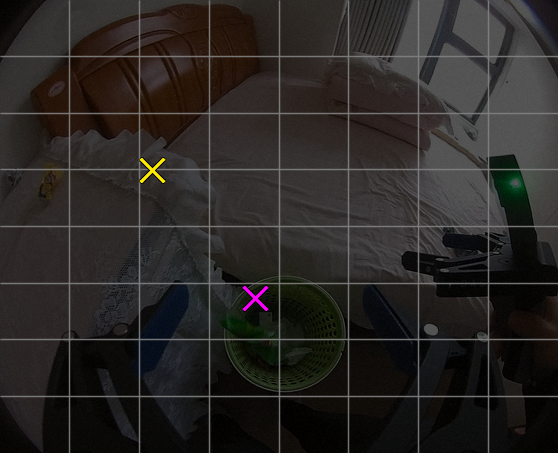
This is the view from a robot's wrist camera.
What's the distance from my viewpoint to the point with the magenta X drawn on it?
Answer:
Its depth is about 525 mm.
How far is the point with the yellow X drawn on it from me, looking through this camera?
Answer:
The depth is 242 mm.
